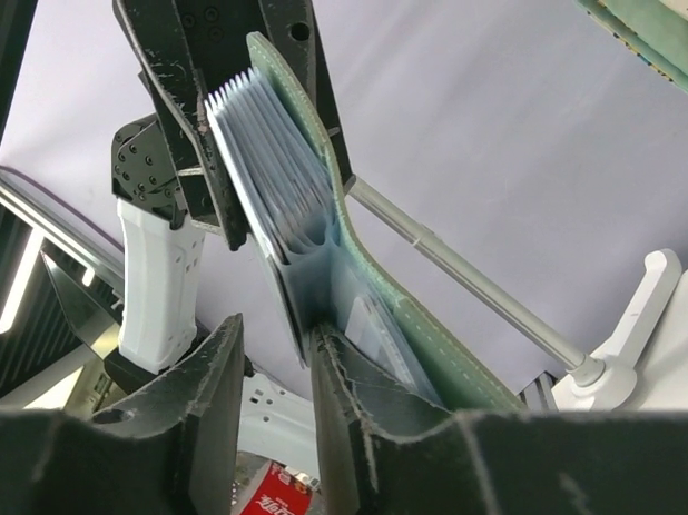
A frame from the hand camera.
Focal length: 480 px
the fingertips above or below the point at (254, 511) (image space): Above.
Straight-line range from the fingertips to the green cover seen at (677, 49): 0.299m.
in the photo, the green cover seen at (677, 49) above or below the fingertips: Above.
